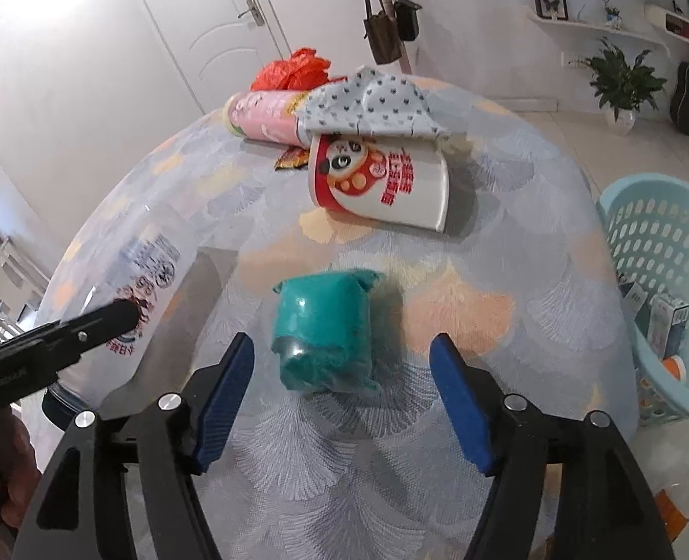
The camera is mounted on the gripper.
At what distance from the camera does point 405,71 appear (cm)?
Close to 127.7cm.

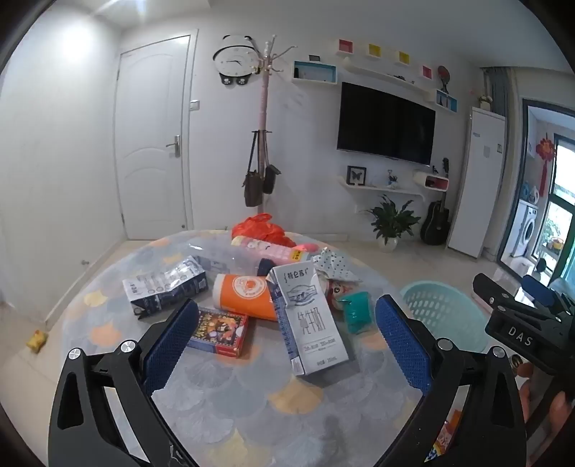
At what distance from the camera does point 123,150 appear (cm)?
Close to 160.7cm.

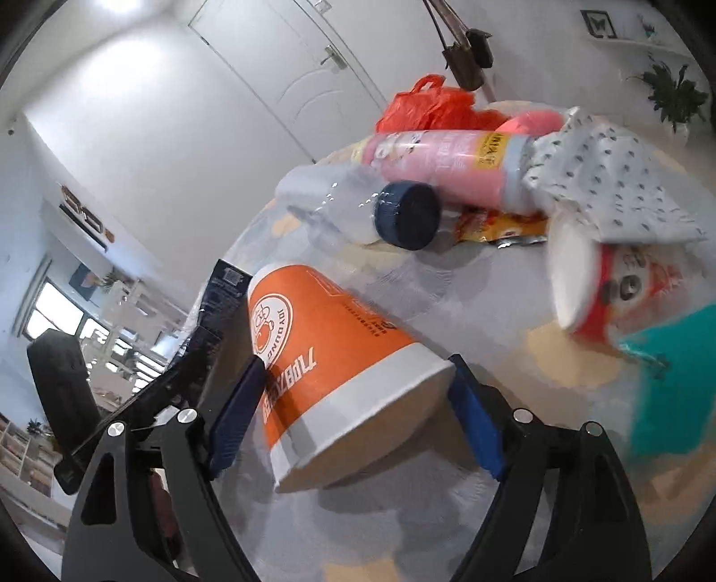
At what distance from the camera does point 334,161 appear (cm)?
Close to 31.8cm.

